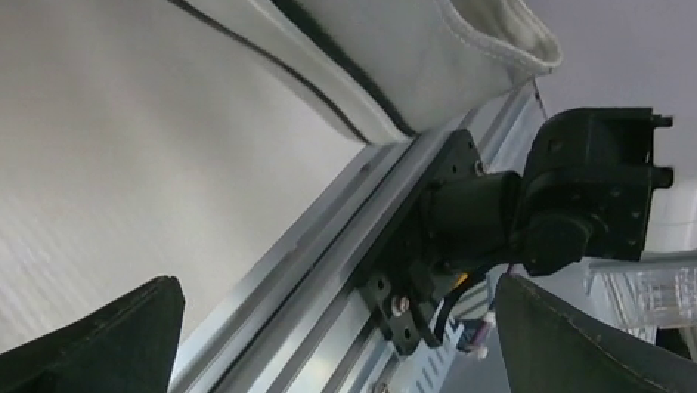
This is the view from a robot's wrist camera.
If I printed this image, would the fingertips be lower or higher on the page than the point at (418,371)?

Higher.

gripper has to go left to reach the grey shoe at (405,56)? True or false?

False.

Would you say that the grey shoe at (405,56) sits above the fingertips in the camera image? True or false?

True.

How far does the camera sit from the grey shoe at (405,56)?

Approximately 0.169 metres.

